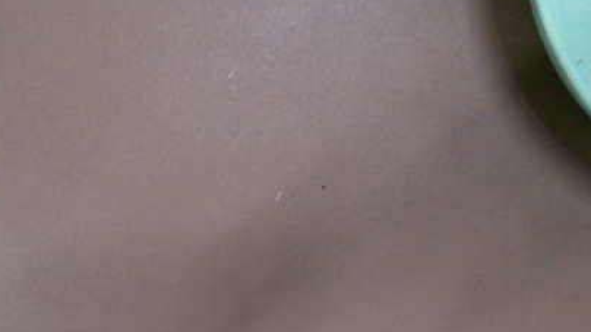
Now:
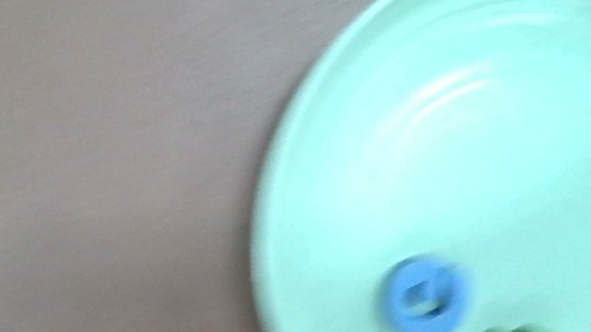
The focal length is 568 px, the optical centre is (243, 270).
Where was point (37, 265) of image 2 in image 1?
[301, 74]
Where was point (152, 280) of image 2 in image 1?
[411, 61]
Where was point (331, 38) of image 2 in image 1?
out of view
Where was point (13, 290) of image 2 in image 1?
[284, 104]
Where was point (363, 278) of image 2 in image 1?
out of view
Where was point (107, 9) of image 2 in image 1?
out of view
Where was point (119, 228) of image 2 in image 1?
[370, 18]
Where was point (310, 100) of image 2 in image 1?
out of view
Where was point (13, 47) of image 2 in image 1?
out of view
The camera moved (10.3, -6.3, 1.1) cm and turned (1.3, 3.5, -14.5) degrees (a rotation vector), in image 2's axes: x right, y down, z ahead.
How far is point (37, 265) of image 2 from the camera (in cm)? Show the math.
In image 1: (301, 74)
Lens distortion: small
Without the rotation = (301, 74) rotated by (-1.3, -3.5, 14.5) degrees = (311, 106)
Shift in x = 311 − 37 = 274 px
Pixels from centre = 311 − 243 = 68 px
Depth = (focal length × move right − pixels from centre × move ahead) / shift = (568 × 10.3 − 68 × 1.1) / 274 = (5850.4 − 74.8) / 274 = 5775.6 / 274 = 21.1 cm
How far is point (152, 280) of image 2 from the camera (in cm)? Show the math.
In image 1: (411, 61)
Lens distortion: small
Without the rotation = (411, 61) rotated by (-1.3, -3.5, 14.5) degrees = (417, 122)
Shift in x = 417 − 152 = 265 px
Pixels from centre = 417 − 243 = 174 px
Depth = (focal length × move right − pixels from centre × move ahead) / shift = (568 × 10.3 − 174 × 1.1) / 265 = (5850.4 − 191.4) / 265 = 5659 / 265 = 21.4 cm
